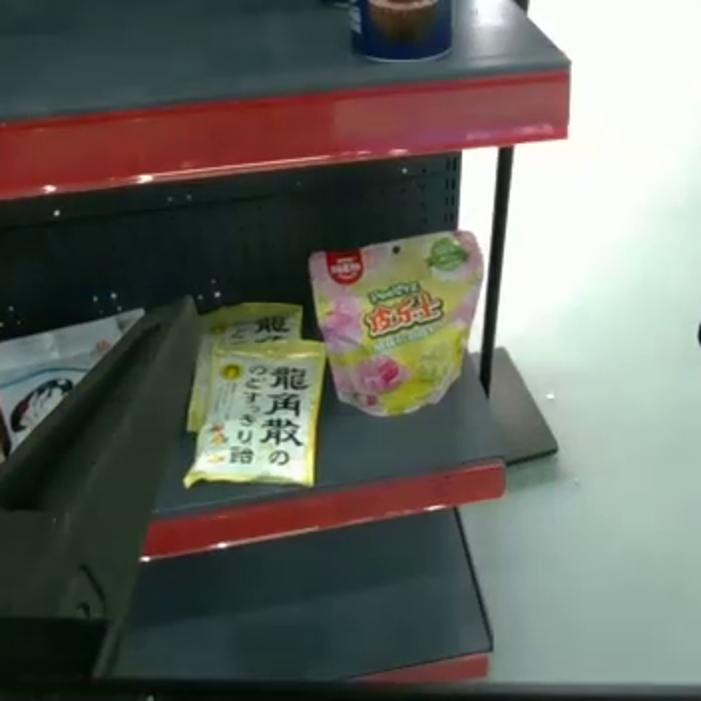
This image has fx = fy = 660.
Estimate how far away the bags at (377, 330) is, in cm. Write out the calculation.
True size ≈ 16.3 cm
Opposite edges: (324, 340), (475, 313)
Apparent size = √((475 - 324)² + (340 - 313)²) = 153 px
Distance = focal length × true size / apparent size = 660 × 16.3 / 153 = 70.3 cm
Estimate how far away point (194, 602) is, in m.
1.01
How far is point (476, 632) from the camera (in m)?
1.00
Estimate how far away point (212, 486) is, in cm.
68.1
